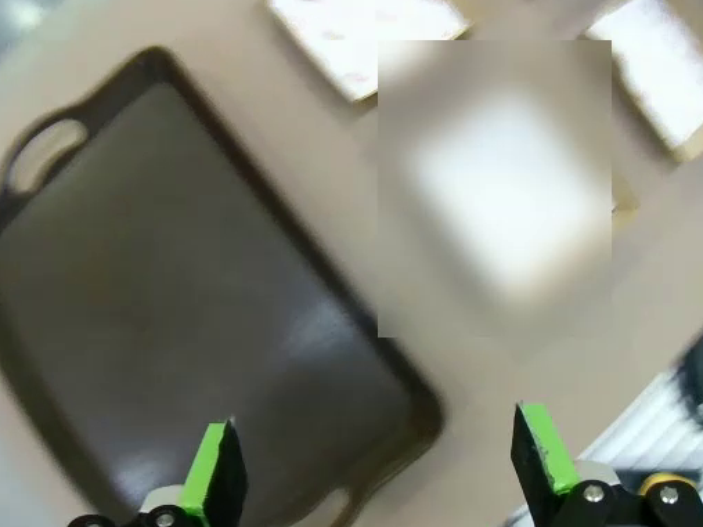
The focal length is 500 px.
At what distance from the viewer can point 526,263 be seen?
0.38 m

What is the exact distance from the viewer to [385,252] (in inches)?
14.92

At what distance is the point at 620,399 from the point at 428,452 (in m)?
0.17

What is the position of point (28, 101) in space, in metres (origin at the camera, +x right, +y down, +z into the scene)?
(-0.319, -0.159, 0.404)

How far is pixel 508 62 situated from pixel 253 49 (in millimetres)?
215

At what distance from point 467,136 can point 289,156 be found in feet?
0.46

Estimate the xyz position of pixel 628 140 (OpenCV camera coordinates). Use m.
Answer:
(0.238, -0.107, 0.377)

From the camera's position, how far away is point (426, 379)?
0.36 m

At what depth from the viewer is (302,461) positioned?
36.6cm

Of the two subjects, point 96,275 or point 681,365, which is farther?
point 681,365

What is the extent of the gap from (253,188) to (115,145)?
0.13 m

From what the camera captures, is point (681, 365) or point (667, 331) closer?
point (667, 331)

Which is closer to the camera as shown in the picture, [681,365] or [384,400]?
[384,400]

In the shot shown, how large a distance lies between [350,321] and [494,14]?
0.29 m

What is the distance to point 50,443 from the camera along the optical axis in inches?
13.89

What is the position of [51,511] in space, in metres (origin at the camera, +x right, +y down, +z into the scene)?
(-0.283, 0.229, 0.369)

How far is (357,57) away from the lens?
388 mm

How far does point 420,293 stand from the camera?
0.38m

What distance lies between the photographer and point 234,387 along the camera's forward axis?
0.37m

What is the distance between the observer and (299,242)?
37.7 cm

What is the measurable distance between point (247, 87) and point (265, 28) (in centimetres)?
5.8
